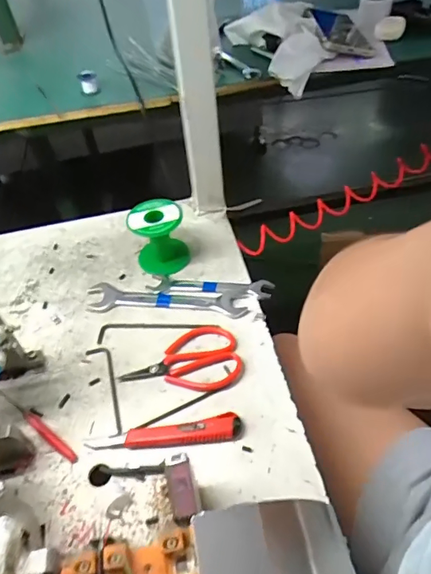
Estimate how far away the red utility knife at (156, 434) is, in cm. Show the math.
Edge pixels: (88, 447), (241, 421)
Physical span parallel to the image plane ≈ 15.2 cm
Span in the image = √((241 - 88)² + (447 - 421)²) = 155 px
Focal length ≈ 460 px
Depth = focal length · physical span / span in the image = 460 · 15.2 / 155 = 45.1 cm
